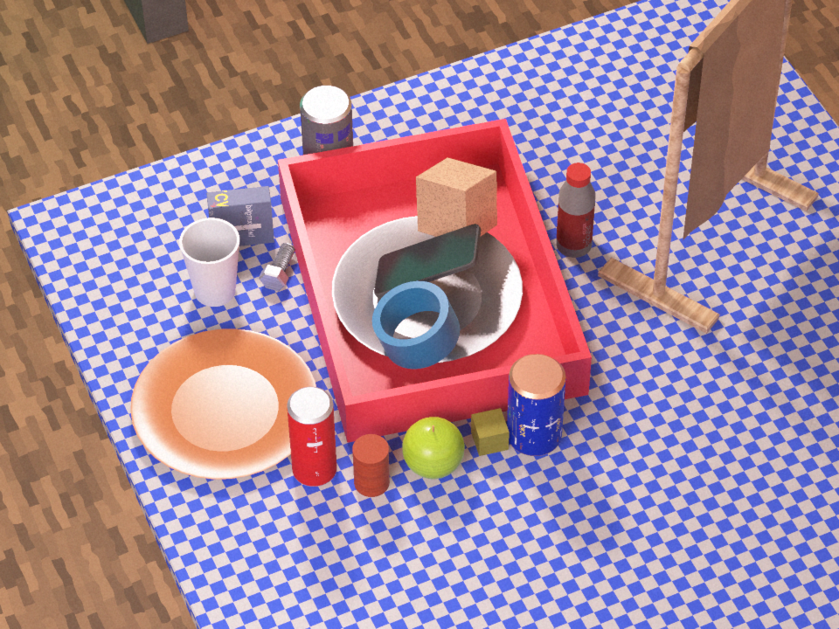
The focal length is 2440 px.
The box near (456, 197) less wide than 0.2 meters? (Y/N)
Y
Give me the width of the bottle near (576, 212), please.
Approximately 0.04 meters
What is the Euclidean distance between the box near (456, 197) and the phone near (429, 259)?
Approximately 0.08 meters
